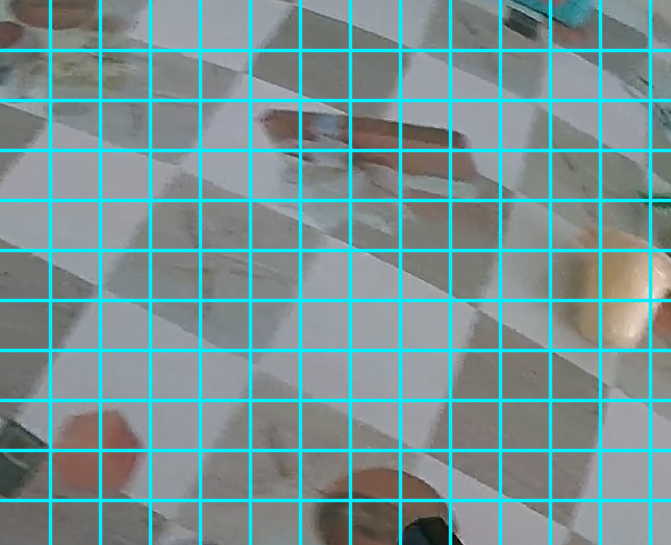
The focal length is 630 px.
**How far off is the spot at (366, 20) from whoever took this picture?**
31.1 cm.

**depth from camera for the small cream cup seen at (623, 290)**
22.5 cm.

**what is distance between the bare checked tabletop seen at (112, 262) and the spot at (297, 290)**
7.1 cm.

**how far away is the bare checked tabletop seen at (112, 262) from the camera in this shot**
22.8 cm.

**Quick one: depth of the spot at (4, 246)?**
22.4 cm.

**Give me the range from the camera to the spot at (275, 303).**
23.1 cm.

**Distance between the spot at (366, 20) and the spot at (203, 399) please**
21.3 cm.

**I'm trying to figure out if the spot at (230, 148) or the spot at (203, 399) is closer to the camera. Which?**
The spot at (203, 399).

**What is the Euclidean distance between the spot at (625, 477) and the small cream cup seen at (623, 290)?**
7.1 cm.

